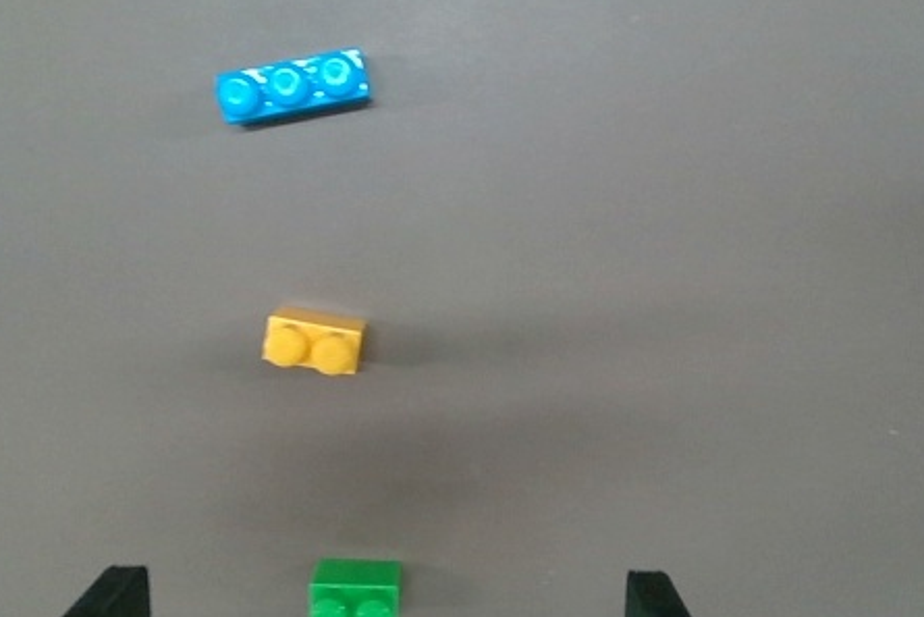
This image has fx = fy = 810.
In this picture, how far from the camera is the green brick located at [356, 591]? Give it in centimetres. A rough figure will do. 58 centimeters
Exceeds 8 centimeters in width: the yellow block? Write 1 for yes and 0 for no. 0
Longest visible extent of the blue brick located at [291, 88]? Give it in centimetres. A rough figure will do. 9 centimeters
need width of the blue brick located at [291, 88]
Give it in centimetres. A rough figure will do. 3 centimeters
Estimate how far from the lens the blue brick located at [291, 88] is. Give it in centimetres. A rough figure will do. 51 centimeters
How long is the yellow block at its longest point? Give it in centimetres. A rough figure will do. 6 centimeters
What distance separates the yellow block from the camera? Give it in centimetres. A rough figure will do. 54 centimeters
